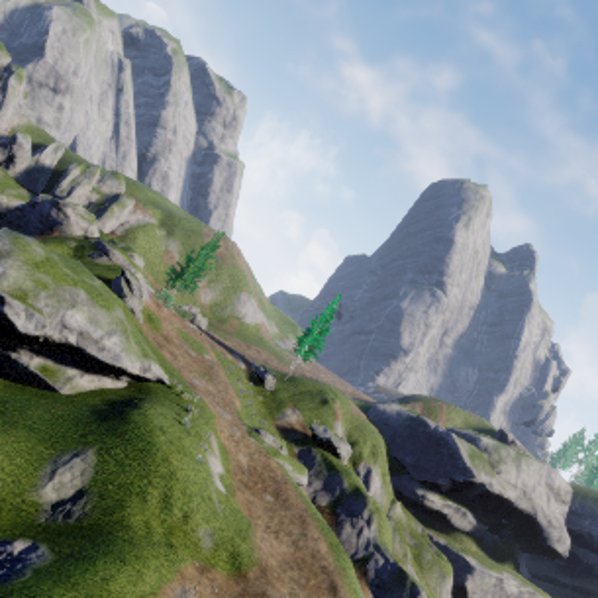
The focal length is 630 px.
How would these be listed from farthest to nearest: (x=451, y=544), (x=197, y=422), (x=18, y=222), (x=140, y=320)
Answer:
1. (x=451, y=544)
2. (x=18, y=222)
3. (x=140, y=320)
4. (x=197, y=422)

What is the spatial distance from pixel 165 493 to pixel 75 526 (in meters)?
4.69

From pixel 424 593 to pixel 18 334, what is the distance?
31.8 metres

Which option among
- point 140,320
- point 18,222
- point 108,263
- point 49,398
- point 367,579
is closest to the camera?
point 49,398

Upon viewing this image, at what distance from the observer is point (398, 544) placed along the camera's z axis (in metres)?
54.8

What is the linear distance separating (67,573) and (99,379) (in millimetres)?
17055

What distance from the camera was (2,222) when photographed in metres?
61.1

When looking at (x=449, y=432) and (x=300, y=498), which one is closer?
(x=300, y=498)

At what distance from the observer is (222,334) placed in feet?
235

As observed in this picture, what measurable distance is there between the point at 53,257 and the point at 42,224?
21.4m

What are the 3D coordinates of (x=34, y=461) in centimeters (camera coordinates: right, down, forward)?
(-1244, 774, 2946)

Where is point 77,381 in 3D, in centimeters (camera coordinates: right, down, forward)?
(-1319, 502, 3755)

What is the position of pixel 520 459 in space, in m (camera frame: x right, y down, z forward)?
(25.57, 18.69, 70.80)

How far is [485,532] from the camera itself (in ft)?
235

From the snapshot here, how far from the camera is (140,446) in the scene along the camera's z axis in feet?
105

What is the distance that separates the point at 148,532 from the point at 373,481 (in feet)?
119

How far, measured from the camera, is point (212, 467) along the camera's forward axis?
119 feet

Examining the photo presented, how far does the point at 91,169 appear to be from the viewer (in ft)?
240

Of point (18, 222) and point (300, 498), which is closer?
point (300, 498)

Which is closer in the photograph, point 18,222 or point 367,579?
point 367,579

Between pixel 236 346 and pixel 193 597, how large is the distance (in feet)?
144

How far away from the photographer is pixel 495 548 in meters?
71.4

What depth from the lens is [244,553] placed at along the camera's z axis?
31.0 metres
